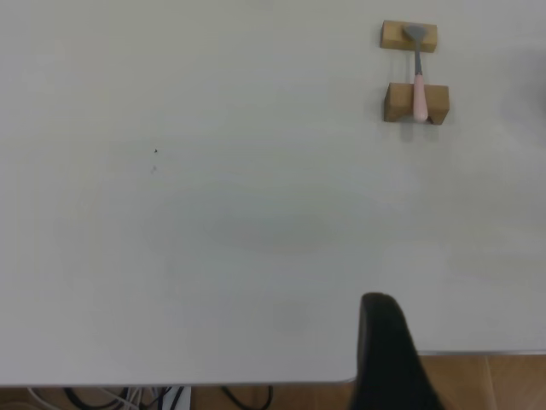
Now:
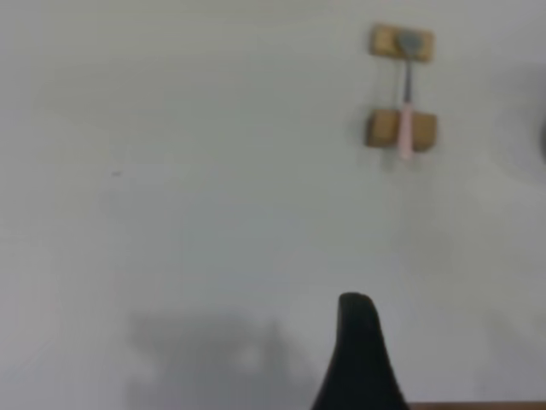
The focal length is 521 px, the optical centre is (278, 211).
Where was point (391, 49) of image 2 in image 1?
[399, 38]
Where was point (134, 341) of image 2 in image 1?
[170, 297]
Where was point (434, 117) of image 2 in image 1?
[446, 87]
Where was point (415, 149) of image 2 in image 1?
[430, 117]
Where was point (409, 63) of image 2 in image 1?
[417, 51]
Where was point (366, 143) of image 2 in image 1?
[384, 119]
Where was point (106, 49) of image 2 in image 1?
[144, 54]
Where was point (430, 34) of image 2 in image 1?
[434, 26]
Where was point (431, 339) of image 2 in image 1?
[464, 288]
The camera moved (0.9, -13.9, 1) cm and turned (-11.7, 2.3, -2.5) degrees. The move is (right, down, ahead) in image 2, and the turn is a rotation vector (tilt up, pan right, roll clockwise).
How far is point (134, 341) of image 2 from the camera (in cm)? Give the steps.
Match in image 1: (170, 297)
Lens distortion: small
With the camera's turn undone = (170, 297) rotated by (11.7, -2.3, 2.5) degrees = (148, 185)
Parallax in y = 185 - 341 = -156 px
Pixels from centre = 185 - 211 = -26 px
Depth = (focal length * move down - pixels from centre * move ahead) / parallax = (521 * (-13.9) - (-26) * 1) / (-156) = (-7241.9 - (-26)) / (-156) = -7215.9 / (-156) = 46.3 cm
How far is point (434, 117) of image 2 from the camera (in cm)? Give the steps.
Match in image 1: (446, 87)
Lens distortion: small
With the camera's turn undone = (446, 87) rotated by (11.7, -2.3, 2.5) degrees = (442, -23)
Parallax in y = -23 - 117 = -140 px
Pixels from centre = -23 - 211 = -234 px
Depth = (focal length * move down - pixels from centre * move ahead) / parallax = (521 * (-13.9) - (-234) * 1) / (-140) = (-7241.9 - (-234)) / (-140) = -7007.9 / (-140) = 50.1 cm
